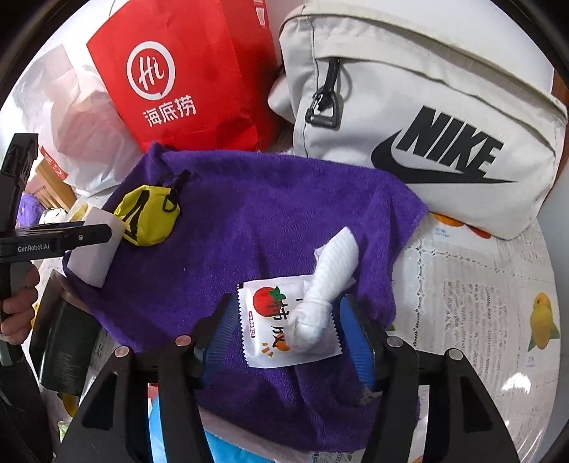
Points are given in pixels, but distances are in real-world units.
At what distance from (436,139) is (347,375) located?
177 millimetres

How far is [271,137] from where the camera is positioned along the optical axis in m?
0.26

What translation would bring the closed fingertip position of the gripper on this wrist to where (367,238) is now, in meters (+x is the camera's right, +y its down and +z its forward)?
(0.055, -0.039, 0.022)

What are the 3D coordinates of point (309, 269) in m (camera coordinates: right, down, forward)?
(0.016, 0.020, 0.165)

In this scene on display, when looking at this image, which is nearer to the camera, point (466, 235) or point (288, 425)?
point (288, 425)

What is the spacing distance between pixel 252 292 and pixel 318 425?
0.327 ft

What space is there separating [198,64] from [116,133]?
0.22 m

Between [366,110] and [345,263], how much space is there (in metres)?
0.12

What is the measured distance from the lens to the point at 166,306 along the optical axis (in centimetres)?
16.2

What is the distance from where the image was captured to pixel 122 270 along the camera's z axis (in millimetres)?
189

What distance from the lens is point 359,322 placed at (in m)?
0.09

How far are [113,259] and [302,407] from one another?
0.25 m

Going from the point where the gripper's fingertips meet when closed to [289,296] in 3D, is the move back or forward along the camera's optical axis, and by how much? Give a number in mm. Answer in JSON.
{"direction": "forward", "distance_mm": 21}

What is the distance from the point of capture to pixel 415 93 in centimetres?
11.5

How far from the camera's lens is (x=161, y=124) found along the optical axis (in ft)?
0.75

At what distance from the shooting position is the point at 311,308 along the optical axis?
116 millimetres

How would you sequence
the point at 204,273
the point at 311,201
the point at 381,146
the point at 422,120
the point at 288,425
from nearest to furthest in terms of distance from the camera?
the point at 288,425
the point at 422,120
the point at 381,146
the point at 204,273
the point at 311,201

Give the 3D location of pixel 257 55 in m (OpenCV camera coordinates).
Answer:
(-0.036, -0.212, 0.179)

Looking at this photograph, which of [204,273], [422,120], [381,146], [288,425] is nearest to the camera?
[288,425]

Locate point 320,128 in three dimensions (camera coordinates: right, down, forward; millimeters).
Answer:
(27, -99, 171)

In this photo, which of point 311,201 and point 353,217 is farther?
point 311,201

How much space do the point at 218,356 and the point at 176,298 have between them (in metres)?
0.11

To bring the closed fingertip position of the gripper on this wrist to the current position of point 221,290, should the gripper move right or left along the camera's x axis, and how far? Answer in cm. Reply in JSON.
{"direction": "left", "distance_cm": 5.5}

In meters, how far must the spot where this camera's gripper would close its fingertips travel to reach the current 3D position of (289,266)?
0.04

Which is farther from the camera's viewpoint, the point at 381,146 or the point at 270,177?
the point at 270,177

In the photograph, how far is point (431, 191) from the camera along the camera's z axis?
6.13 inches

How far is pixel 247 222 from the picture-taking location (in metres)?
0.20
